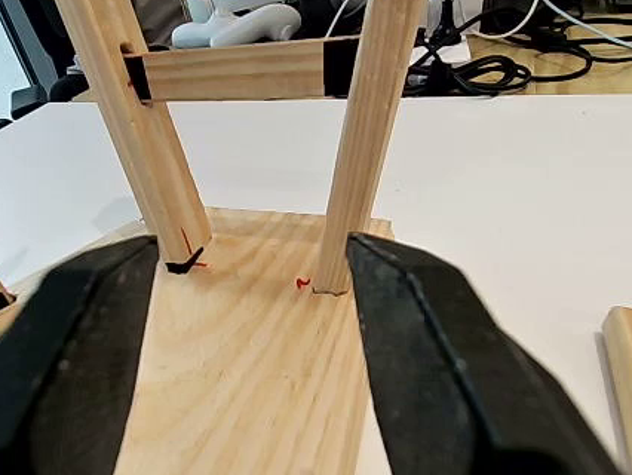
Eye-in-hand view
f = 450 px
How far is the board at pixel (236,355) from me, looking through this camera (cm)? 20.5 cm
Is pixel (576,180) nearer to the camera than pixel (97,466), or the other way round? pixel (97,466)
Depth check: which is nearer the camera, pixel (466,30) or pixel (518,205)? pixel (518,205)
